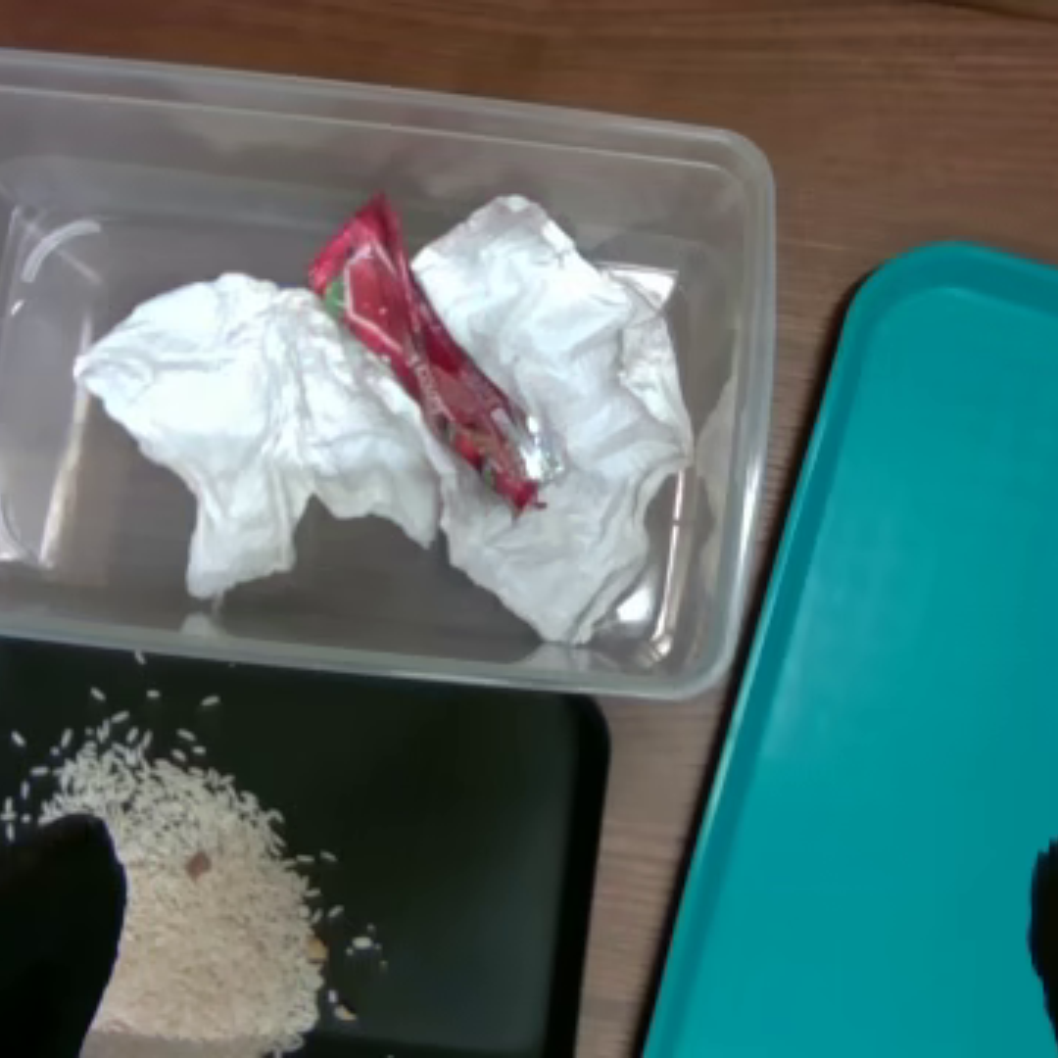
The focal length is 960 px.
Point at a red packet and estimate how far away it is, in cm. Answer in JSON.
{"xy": [365, 289], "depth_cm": 36.4}
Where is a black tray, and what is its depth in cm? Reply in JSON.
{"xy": [433, 780], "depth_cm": 39.2}
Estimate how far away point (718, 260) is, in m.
0.346
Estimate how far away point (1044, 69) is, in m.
0.426
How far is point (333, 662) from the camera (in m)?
0.309
